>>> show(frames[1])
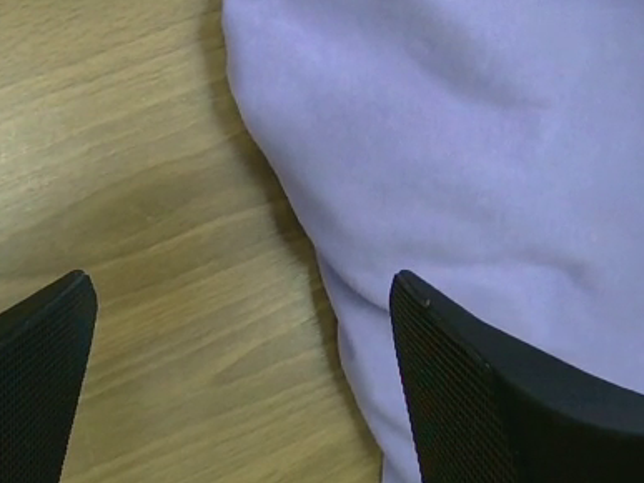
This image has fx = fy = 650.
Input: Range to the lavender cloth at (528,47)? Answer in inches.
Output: 9.1 in, roughly.
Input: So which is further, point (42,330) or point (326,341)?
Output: Point (326,341) is the farther one.
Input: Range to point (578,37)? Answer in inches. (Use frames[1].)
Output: 9.7 in from the camera.
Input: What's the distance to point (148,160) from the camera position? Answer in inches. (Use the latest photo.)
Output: Roughly 8.8 in.
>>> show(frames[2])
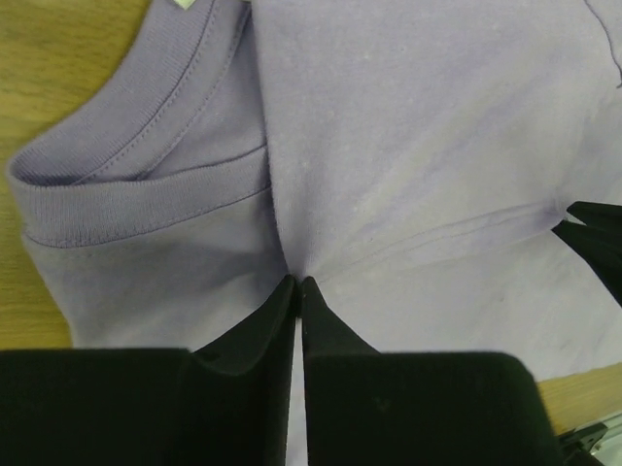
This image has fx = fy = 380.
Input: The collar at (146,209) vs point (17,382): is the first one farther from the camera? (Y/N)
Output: Y
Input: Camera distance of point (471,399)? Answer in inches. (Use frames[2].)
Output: Its depth is about 1.2 in.
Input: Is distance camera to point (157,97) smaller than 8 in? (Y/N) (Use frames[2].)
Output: Y
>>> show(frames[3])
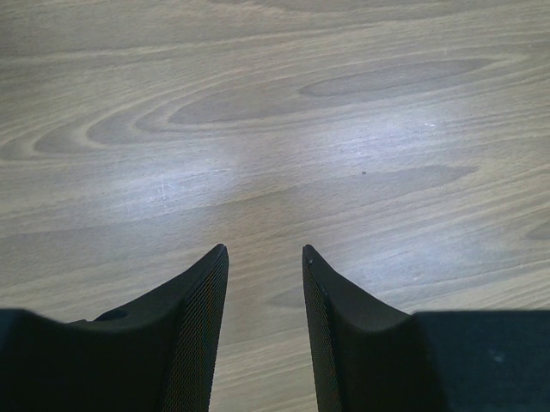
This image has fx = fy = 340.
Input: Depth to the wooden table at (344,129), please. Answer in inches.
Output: 9.9 in.
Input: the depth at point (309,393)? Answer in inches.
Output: It's 10.2 in away.
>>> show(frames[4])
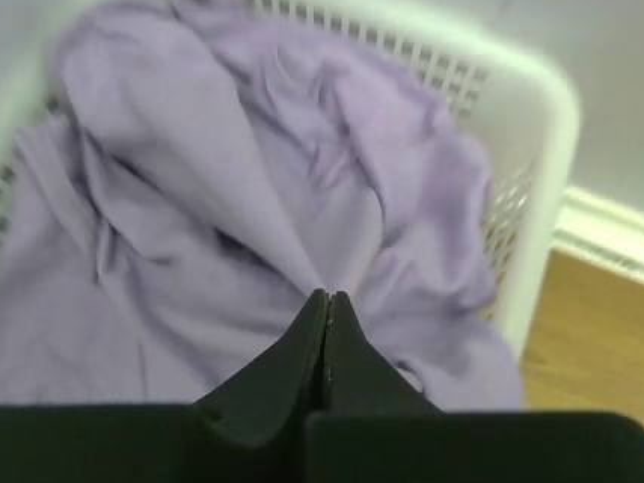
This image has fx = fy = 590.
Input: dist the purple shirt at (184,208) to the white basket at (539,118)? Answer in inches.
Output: I get 7.3 in.
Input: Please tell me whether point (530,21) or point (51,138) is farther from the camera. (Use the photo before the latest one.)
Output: Looks like point (530,21).
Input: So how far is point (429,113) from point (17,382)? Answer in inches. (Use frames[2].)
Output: 6.7 in
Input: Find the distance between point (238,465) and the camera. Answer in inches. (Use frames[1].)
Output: About 9.6 in.
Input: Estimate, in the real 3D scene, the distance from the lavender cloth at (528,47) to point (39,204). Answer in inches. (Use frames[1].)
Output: Just about 7.0 in.
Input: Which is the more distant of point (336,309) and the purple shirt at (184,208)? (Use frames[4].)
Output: The purple shirt at (184,208) is farther.
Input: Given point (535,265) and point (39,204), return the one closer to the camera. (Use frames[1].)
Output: Point (39,204) is closest.
